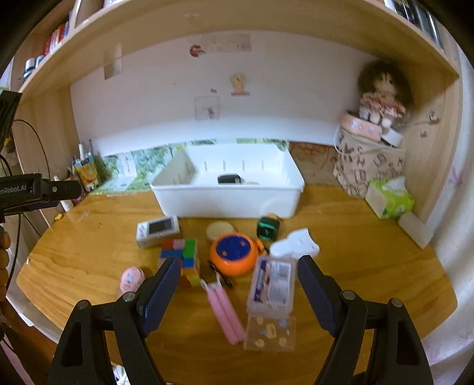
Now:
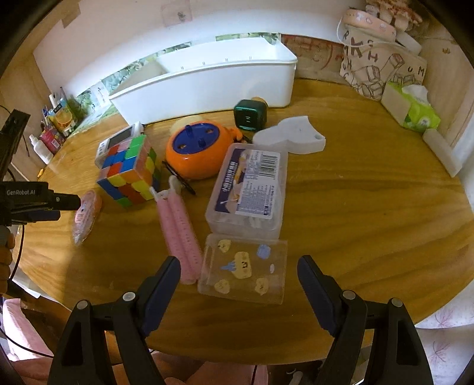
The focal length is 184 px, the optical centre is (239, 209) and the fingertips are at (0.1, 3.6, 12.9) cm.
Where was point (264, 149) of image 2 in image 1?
[279, 259]
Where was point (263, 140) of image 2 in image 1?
[277, 251]
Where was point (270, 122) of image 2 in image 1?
[280, 232]
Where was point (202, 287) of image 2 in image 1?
[247, 344]
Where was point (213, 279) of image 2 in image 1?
[253, 339]
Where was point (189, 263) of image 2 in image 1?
[235, 331]
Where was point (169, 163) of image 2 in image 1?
[214, 264]
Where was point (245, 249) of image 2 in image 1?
[272, 322]
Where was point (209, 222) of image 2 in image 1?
[249, 307]
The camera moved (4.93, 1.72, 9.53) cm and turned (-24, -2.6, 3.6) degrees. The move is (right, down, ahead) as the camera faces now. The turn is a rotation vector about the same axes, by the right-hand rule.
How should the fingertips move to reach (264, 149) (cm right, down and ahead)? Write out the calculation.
Match in image 1: (279, 259)
Lens distortion: too large to triangulate
Depth ≈ 16.1 cm
Right of the camera ≈ 2.3 cm
Down from the camera ≈ -5.5 cm
Offset = (right, down, depth) − fingertips = (2.3, -5.5, 16.1) − (0.1, 3.6, 12.9) = (2.2, -9.1, 3.2) cm
Would the fingertips close on that exact spot? no
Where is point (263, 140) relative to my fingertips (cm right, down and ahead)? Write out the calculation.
Match in image 1: (277, 251)
Lens distortion: too large to triangulate
Depth ≈ 19.1 cm
Right of the camera ≈ 2.6 cm
Down from the camera ≈ -7.6 cm
Offset = (right, down, depth) − fingertips = (2.6, -7.6, 19.1) − (0.1, 3.6, 12.9) = (2.5, -11.2, 6.2) cm
Would the fingertips close on that exact spot? no
